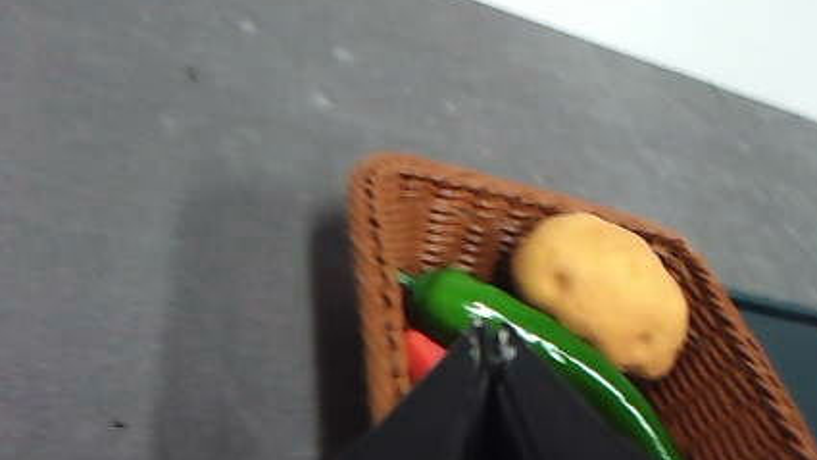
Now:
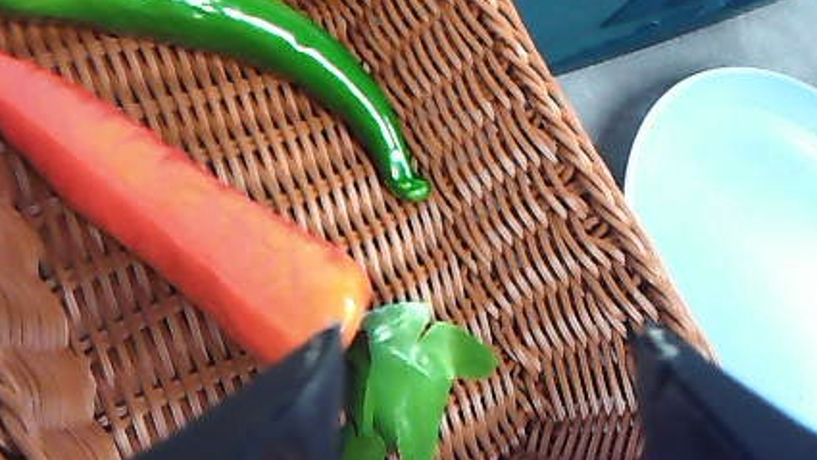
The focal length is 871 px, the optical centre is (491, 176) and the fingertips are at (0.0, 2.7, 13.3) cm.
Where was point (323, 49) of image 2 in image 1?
[642, 410]
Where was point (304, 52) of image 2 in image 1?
[627, 407]
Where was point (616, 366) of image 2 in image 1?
out of view
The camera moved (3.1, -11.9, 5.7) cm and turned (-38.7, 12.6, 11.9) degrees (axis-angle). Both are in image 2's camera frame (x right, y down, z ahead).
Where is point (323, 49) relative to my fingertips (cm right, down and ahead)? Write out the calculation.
Same point in image 1: (642, 410)
Lens distortion: small
Without the rotation = (642, 410) rotated by (38.7, -12.6, -11.9) degrees = (427, -221)
Parallax in y = -221 - 49 = -270 px
Pixels from centre = -221 - 176 = -397 px
Depth = (focal length * move down - pixels from centre * move ahead) / parallax = (871 * (-11.9) - (-397) * 5.7) / (-270) = (-10364.9 - (-2262.9)) / (-270) = -8102 / (-270) = 30.0 cm
Right of the camera = (x - centre x) * depth / focal length = (323 - 491) * 30.0 / 871 = -5.8 cm
Down from the camera = (y - centre y) * depth / focal length = (49 - 176) * 30.0 / 871 = -4.4 cm
From the fingertips = (right, down, depth) - fingertips = (-5.8, -4.4, 30.0) - (0.0, 2.7, 13.3) = (-5.8, -7.1, 16.7) cm
Between the fingers? no
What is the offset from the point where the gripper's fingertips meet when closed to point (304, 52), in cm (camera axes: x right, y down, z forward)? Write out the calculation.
Same point in image 1: (627, 407)
Lens distortion: small
Without the rotation = (627, 407) rotated by (38.7, -12.6, -11.9) degrees = (411, -221)
Parallax in y = -221 - 52 = -273 px
Pixels from centre = -221 - 176 = -397 px
Depth = (focal length * move down - pixels from centre * move ahead) / parallax = (871 * (-11.9) - (-397) * 5.7) / (-273) = (-10364.9 - (-2262.9)) / (-273) = -8102 / (-273) = 29.7 cm
Right of the camera = (x - centre x) * depth / focal length = (304 - 491) * 29.7 / 871 = -6.4 cm
Down from the camera = (y - centre y) * depth / focal length = (52 - 176) * 29.7 / 871 = -4.2 cm
From the fingertips = (right, down, depth) - fingertips = (-6.4, -4.2, 29.7) - (0.0, 2.7, 13.3) = (-6.4, -6.9, 16.4) cm
Between the fingers? no
